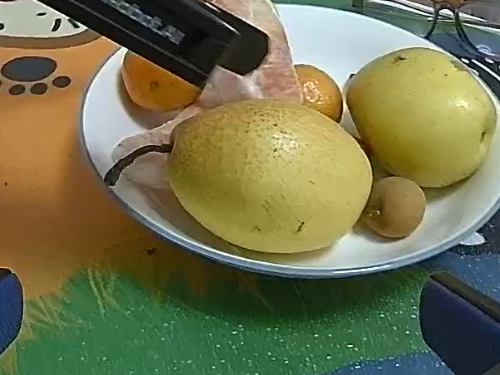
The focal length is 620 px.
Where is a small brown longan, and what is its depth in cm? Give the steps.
Location: (397, 206)
Edges: (385, 236), (406, 178)
Apparent size = √((406 − 385)² + (236 − 178)²) = 62 px
Physical size ≈ 2.6 cm
Distance = focal length × physical size ÷ apparent size = 620 × 2.6 ÷ 62 = 26.0 cm
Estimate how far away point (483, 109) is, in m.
0.252
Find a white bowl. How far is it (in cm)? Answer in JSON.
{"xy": [336, 41], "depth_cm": 35.4}
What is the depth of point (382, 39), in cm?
34.5
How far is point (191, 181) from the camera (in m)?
0.230
